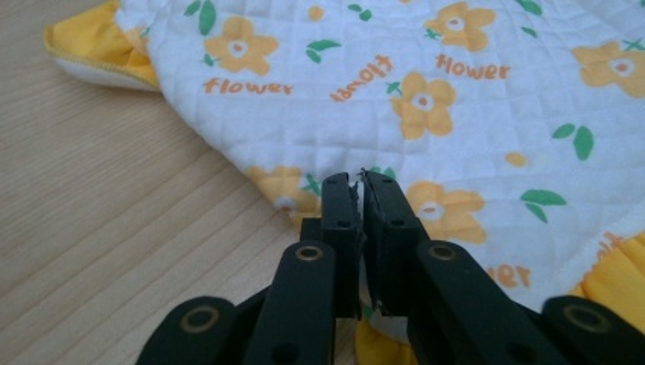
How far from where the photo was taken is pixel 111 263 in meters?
0.112

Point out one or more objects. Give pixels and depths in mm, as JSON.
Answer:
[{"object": "quilted fabric", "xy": [425, 114], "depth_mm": 110}]

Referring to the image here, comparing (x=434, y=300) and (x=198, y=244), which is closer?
(x=434, y=300)

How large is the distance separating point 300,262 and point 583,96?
10.8 cm

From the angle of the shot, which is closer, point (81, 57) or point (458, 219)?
point (458, 219)

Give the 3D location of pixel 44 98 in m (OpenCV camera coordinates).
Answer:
(-0.124, -0.038, 0.146)

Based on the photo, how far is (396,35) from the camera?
0.428ft

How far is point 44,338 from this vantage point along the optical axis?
0.102m

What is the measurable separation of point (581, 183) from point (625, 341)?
59 mm

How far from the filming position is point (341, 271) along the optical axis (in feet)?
0.243

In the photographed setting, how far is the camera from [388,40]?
0.422 ft

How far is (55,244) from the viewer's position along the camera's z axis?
116 millimetres

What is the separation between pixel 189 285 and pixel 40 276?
0.052 metres

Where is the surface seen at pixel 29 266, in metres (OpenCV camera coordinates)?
(-0.101, 0.029, 0.113)

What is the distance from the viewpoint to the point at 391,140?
10.3 cm

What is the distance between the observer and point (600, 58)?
0.116 metres

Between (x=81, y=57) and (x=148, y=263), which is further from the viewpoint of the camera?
(x=81, y=57)

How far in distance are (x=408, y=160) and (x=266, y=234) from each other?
0.054 meters
